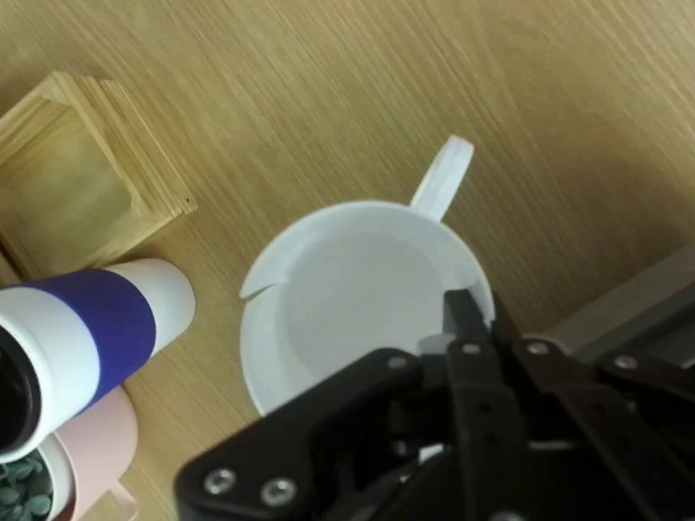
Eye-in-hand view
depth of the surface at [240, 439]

9.6 centimeters

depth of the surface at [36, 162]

42.3 centimeters

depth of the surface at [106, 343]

31.9 centimeters

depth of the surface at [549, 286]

34.8 centimeters

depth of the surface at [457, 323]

14.5 centimeters

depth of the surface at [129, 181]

35.3 centimeters

